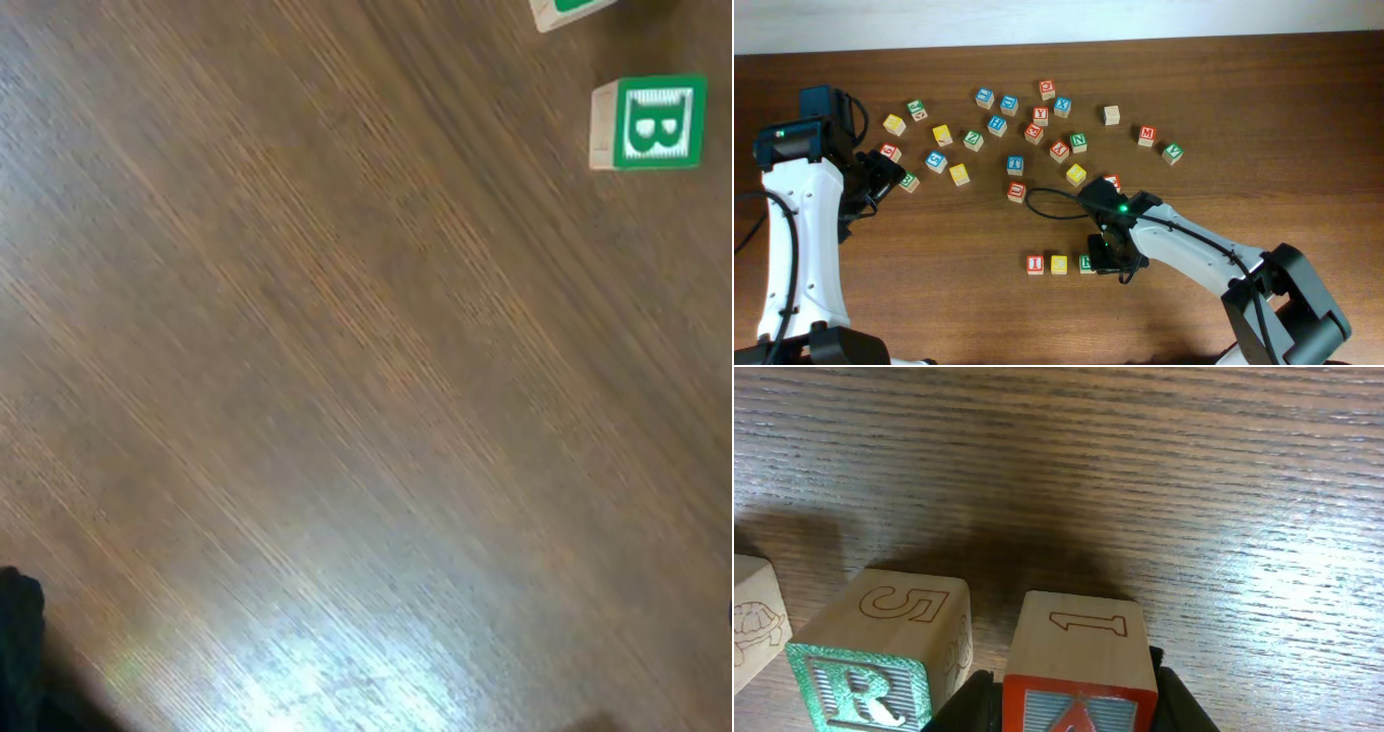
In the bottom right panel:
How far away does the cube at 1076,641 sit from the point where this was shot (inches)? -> Around 3.3 inches
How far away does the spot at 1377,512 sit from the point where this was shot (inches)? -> Around 3.3 inches
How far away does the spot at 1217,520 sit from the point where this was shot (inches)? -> Around 3.4 inches
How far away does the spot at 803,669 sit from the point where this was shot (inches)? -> Around 3.1 inches
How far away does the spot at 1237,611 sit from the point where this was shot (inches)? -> Around 3.9 inches
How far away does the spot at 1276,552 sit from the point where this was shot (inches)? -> Around 3.5 inches
